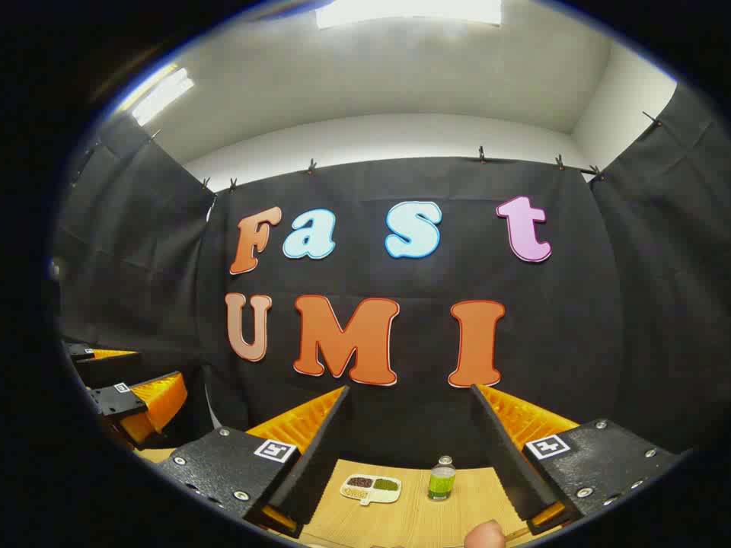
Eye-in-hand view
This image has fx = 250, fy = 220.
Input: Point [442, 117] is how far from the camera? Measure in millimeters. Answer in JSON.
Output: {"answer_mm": 1862}
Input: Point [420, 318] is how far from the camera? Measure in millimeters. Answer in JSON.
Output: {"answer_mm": 709}
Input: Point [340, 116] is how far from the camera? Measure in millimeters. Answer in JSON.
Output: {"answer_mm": 2109}
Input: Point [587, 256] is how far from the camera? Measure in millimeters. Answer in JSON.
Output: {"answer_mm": 590}
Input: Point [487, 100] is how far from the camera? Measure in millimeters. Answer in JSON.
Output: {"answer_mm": 1556}
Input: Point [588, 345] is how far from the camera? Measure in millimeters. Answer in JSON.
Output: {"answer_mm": 503}
